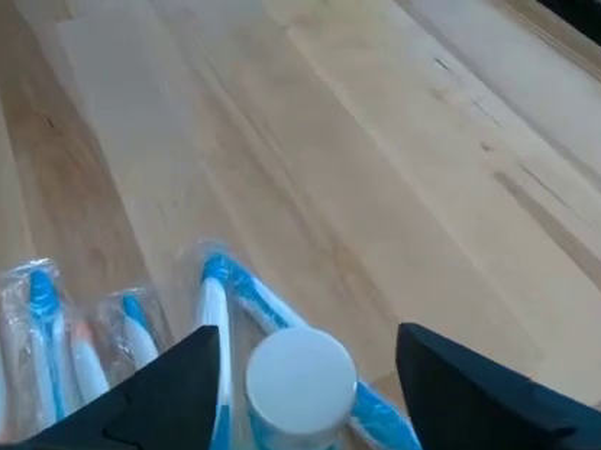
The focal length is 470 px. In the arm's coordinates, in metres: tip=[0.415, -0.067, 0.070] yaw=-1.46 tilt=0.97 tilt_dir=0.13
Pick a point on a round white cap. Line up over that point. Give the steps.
Round white cap: pixel (301, 378)
Where the gripper would land: (308, 426)
Offset right in the picture ≈ -0.004 m
Offset up in the picture ≈ -0.015 m (measured in the arm's xy plane; from this camera angle, the point appears above the landing spot)
Picture right, in the arm's axes = (cos(yaw), sin(yaw)) = (cos(-1.46), sin(-1.46)) = (0.111, -0.994)
Picture up, in the arm's axes = (-sin(yaw), cos(yaw)) = (0.994, 0.111)
Move = offset right × picture right + offset up × picture up = -0.004 × (0.111, -0.994) + (-0.015) × (0.994, 0.111) = (-0.015, 0.002) m
New position = tip + move = (0.415, -0.067) + (-0.015, 0.002) = (0.400, -0.065) m
Length of the move = √((-0.015)² + 0.002²) = 0.015 m
Lined up before the move (within 0.02 m)? 0.015 < 0.02, so yes
